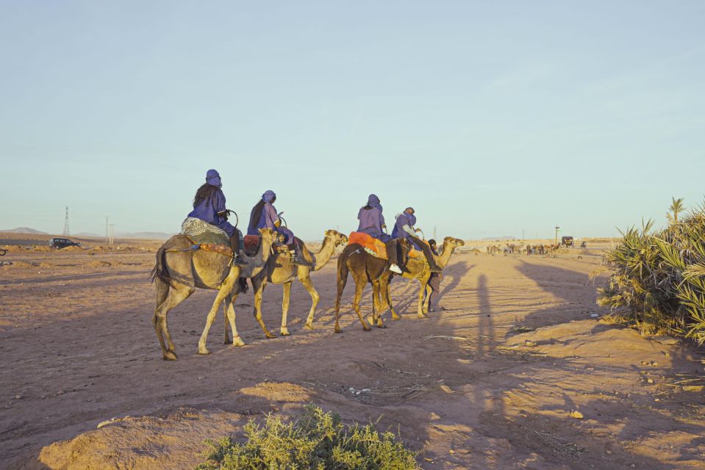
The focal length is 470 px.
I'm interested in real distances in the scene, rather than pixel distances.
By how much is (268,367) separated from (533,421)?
14.2 feet

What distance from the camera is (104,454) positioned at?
4.05 m

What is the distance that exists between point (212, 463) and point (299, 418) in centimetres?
111

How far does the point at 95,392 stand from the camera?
7051 mm

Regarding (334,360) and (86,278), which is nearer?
(334,360)

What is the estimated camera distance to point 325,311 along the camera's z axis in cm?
1616

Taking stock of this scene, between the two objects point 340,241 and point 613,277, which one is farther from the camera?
point 340,241

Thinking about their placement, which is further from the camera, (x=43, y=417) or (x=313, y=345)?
(x=313, y=345)

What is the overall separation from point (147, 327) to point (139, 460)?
9.50m

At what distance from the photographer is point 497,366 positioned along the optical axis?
8.75 meters

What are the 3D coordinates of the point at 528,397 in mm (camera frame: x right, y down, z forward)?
(2519, 2334, 6734)

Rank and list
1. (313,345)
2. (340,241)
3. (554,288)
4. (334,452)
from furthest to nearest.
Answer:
(554,288)
(340,241)
(313,345)
(334,452)

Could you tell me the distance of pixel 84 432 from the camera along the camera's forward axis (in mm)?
4477

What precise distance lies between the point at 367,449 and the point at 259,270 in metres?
7.61

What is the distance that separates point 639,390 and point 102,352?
32.5 ft

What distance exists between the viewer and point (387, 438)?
3984 mm

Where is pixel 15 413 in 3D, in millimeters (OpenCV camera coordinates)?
(-4396, 2337, 6133)

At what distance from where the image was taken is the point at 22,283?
70.5 ft

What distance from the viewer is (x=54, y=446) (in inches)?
169

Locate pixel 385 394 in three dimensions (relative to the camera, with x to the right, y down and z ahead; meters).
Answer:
(0.49, 2.37, 6.95)

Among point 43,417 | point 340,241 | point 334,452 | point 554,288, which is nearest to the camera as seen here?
point 334,452

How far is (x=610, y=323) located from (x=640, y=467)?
715cm

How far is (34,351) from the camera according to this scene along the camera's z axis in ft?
32.2
